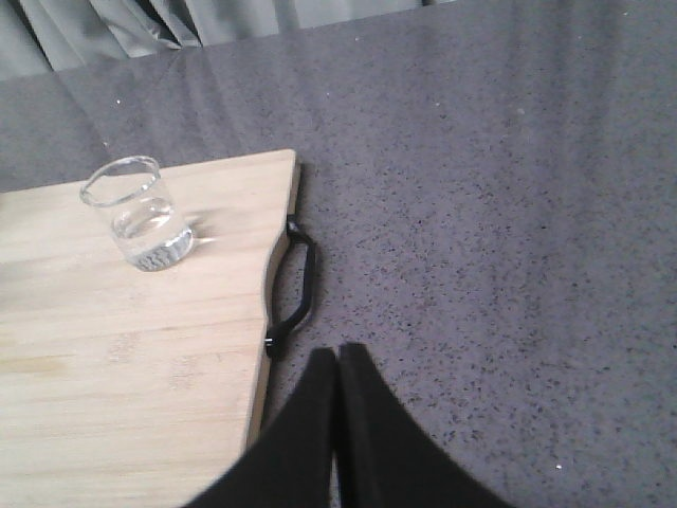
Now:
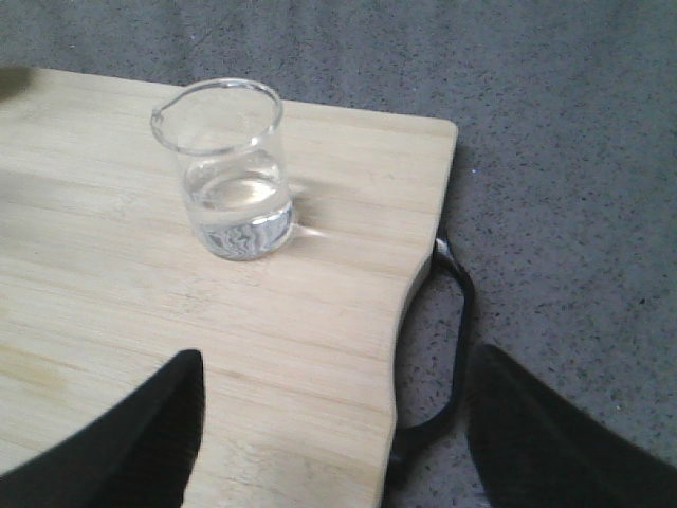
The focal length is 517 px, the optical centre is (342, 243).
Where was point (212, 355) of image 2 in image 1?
[152, 323]
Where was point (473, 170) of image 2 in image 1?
[314, 176]
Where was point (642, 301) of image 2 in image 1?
[419, 221]
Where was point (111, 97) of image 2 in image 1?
[53, 199]
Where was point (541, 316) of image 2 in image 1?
[359, 248]
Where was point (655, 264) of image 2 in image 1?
[427, 199]
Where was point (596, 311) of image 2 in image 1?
[392, 236]
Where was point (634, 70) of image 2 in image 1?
[418, 82]
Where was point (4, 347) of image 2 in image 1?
[21, 359]
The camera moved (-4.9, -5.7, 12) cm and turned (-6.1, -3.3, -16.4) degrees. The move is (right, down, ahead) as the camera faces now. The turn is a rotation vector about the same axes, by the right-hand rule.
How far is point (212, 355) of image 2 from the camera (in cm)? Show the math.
In image 1: (152, 323)
Lens distortion: small
With the camera's turn undone = (152, 323) rotated by (6.1, 3.3, 16.4) degrees = (179, 216)
Disparity in y = 216 - 355 = -139 px
Pixels from centre = 216 - 243 = -27 px
Depth = (focal length * move down - pixels from centre * move ahead) / disparity = (517 * (-5.7) - (-27) * 12) / (-139) = (-2946.9 - (-324)) / (-139) = -2622.9 / (-139) = 18.9 cm
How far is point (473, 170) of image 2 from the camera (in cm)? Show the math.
In image 1: (314, 176)
Lens distortion: small
With the camera's turn undone = (314, 176) rotated by (6.1, 3.3, 16.4) degrees = (372, 119)
Disparity in x = 372 - 473 = -101 px
Pixels from centre = 372 - 342 = 30 px
Depth = (focal length * move right - pixels from centre * move ahead) / disparity = (517 * (-4.9) - 30 * 12) / (-101) = (-2533.3 - 360) / (-101) = -2893.3 / (-101) = 28.6 cm
